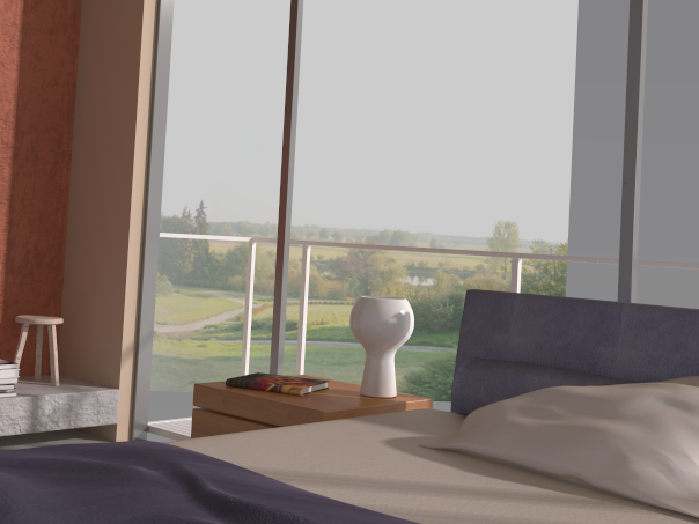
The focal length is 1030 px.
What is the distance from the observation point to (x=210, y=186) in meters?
22.1

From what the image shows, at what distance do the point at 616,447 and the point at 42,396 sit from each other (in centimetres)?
330

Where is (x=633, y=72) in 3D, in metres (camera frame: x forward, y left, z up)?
(3.54, -0.98, 0.65)

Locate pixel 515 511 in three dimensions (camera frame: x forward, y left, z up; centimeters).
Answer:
(214, -33, -50)

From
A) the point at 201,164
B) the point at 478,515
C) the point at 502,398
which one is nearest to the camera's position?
the point at 478,515

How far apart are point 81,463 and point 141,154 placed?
10.9 feet

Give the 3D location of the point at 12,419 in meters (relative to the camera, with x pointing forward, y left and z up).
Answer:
(4.82, 1.59, -0.74)

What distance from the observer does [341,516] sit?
1908 millimetres

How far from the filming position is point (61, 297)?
565 cm

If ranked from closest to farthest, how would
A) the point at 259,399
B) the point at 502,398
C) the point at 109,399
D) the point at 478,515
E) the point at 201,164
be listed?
1. the point at 478,515
2. the point at 502,398
3. the point at 259,399
4. the point at 109,399
5. the point at 201,164

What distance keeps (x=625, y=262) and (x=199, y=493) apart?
207 centimetres

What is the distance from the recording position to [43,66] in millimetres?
5458

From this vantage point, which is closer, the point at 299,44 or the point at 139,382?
the point at 299,44

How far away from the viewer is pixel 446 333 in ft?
75.4

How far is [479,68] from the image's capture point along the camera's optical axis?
903 inches

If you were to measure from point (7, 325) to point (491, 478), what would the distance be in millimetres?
3671

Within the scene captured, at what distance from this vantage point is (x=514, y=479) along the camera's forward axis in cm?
243

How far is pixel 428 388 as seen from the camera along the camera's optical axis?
2294cm

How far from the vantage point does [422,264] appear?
2285cm

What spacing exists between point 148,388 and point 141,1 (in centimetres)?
202

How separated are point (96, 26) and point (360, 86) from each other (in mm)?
17289

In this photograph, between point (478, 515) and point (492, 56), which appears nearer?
point (478, 515)

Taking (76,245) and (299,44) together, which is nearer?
(299,44)
